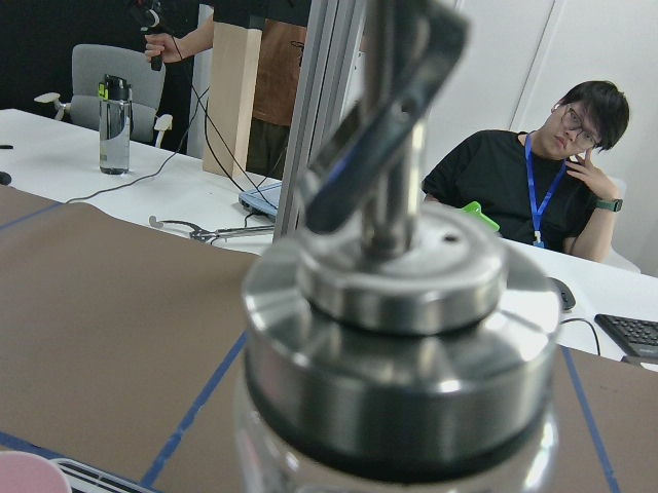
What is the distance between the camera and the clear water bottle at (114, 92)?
111.1 cm
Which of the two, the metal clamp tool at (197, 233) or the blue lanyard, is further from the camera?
The blue lanyard
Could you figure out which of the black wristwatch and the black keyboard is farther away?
The black wristwatch
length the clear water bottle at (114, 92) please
23.6 cm
